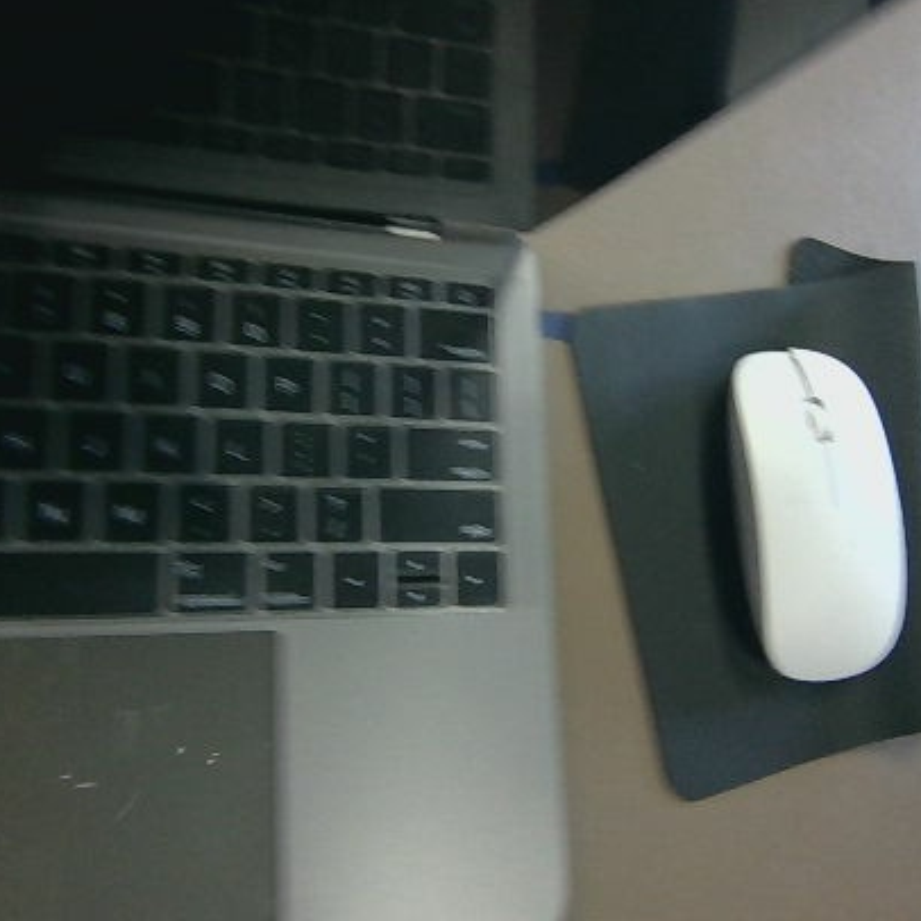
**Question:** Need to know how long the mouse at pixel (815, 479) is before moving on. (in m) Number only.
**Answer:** 0.113

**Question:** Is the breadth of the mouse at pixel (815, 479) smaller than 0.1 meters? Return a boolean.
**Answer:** True

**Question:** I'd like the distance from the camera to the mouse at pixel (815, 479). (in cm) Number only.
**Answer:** 35.2

